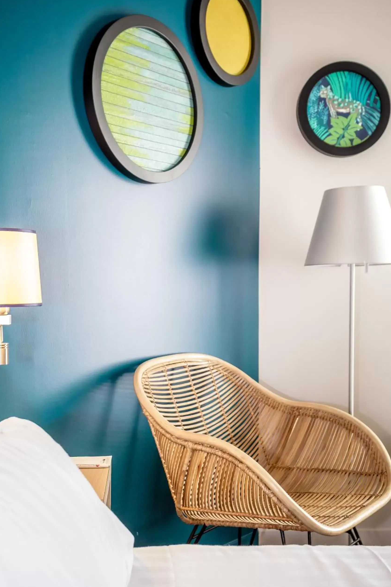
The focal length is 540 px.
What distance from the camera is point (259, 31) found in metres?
2.34

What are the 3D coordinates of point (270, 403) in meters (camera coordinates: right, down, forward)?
(0.29, 0.42, 2.08)

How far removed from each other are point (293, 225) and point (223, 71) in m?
0.71

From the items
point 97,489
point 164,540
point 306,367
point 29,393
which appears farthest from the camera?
point 306,367

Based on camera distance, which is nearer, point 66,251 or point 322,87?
point 66,251

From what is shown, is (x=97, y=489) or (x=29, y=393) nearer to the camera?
(x=97, y=489)

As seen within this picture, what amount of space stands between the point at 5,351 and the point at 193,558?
0.68m

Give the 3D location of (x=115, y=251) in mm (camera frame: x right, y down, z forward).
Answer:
(-282, -148, 1877)

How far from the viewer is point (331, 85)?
2.34m

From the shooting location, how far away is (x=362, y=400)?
7.79 ft

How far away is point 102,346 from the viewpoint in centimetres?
185

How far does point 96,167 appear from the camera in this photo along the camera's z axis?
5.97 feet

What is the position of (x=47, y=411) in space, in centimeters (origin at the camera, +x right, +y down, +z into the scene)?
(-47, 38, 171)

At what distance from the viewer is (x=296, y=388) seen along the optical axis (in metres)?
2.39

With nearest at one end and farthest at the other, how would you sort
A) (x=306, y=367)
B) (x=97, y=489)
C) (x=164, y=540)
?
(x=97, y=489) → (x=164, y=540) → (x=306, y=367)

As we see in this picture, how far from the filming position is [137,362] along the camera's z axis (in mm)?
1955

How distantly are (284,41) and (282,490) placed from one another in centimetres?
186

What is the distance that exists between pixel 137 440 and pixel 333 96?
5.43ft

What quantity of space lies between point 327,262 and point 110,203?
798 millimetres

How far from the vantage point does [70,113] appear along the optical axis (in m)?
1.75

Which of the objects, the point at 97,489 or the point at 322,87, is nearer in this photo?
the point at 97,489

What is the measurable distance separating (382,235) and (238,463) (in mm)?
954

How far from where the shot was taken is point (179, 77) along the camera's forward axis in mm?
2028
